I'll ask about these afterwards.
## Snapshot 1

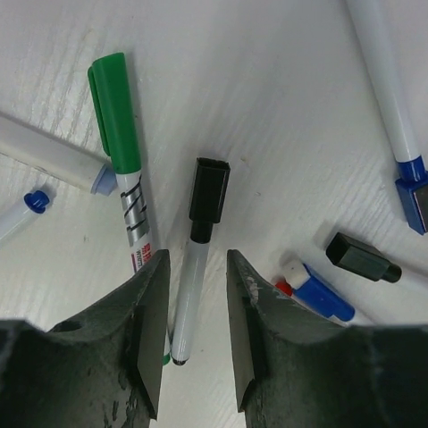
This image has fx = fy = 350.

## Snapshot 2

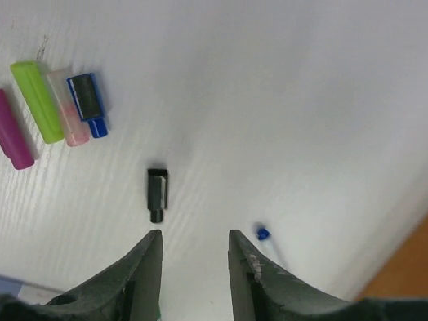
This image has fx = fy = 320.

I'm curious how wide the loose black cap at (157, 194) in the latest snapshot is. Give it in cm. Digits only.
1.2
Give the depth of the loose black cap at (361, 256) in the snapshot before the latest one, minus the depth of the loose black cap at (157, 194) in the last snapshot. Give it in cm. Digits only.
-4.5
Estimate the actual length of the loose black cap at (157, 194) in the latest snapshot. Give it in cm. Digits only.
3.5
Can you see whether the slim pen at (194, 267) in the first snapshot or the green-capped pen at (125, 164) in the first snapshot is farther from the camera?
slim pen
